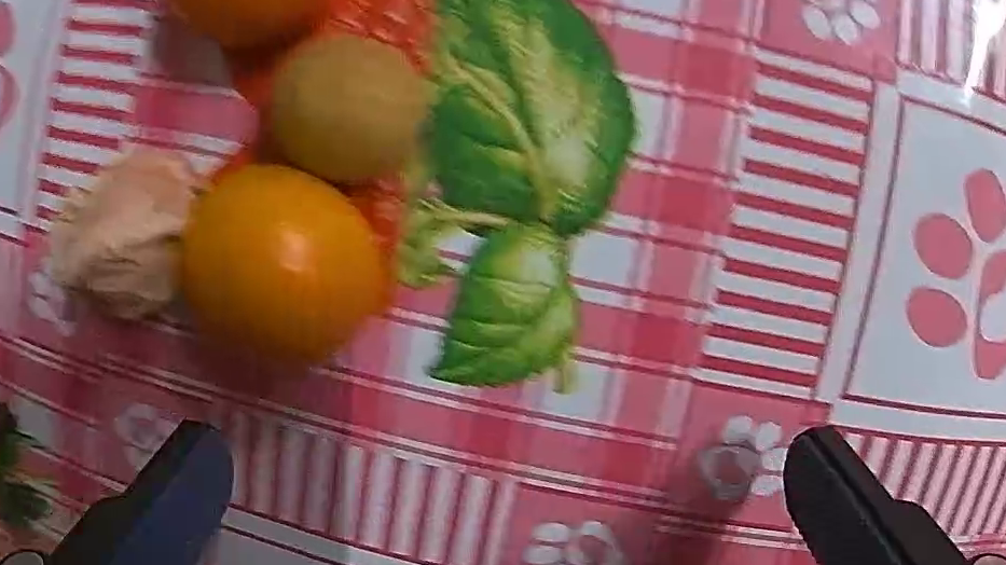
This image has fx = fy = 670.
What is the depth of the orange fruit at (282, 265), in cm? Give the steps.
True span ≈ 3.0 cm
Opposite edges: (252, 350), (314, 178)
Span in pixels = √((314 - 252)² + (350 - 178)²) = 183 px
Distance = focal length × true span / span in pixels = 670 × 3.0 / 183 = 11.0 cm
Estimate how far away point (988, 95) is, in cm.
11.4
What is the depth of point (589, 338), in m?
0.12
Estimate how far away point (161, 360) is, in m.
0.13
